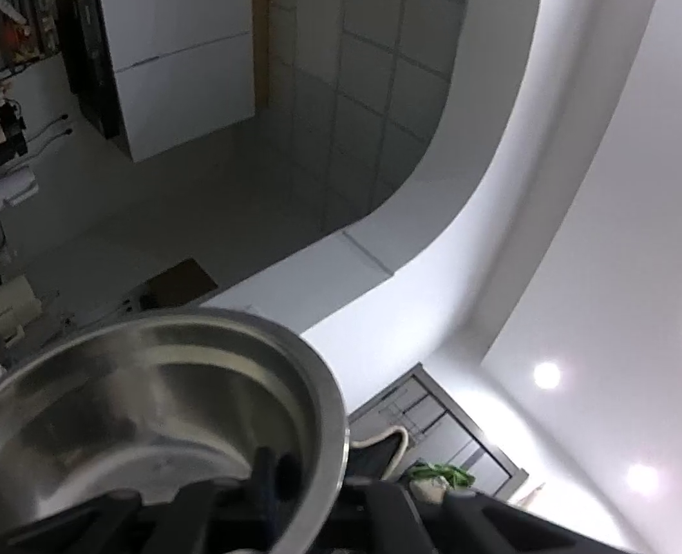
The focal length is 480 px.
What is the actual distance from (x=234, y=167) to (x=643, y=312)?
239.7 centimetres

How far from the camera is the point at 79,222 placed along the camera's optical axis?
2.32 metres

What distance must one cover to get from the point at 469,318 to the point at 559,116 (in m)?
1.08

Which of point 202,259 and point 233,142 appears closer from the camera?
point 202,259

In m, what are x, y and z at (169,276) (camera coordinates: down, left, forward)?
(-0.019, 0.885, 2.367)

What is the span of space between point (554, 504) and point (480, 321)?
0.92 m

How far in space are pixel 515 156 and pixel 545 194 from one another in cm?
31.5

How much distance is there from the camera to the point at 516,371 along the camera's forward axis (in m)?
2.05

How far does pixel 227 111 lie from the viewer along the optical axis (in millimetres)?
2216

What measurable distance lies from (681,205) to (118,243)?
258.7cm

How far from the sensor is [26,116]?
175.7 cm

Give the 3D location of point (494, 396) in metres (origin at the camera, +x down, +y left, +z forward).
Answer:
(0.534, -0.725, 2.101)

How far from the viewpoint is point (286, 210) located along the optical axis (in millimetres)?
2737

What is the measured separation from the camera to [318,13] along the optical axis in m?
1.80

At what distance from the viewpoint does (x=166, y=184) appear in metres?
2.64

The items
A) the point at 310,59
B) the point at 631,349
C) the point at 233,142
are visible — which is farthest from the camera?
the point at 233,142

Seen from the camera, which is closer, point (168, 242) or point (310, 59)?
point (310, 59)

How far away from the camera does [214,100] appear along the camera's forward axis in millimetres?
2121

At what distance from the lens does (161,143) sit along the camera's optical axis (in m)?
2.05

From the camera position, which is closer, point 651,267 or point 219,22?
point 651,267

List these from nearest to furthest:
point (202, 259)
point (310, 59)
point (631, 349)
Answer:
point (631, 349)
point (310, 59)
point (202, 259)

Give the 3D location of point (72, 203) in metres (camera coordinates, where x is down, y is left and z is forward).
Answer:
(-0.435, 1.396, 2.224)

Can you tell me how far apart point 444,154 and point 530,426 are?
1.31 m
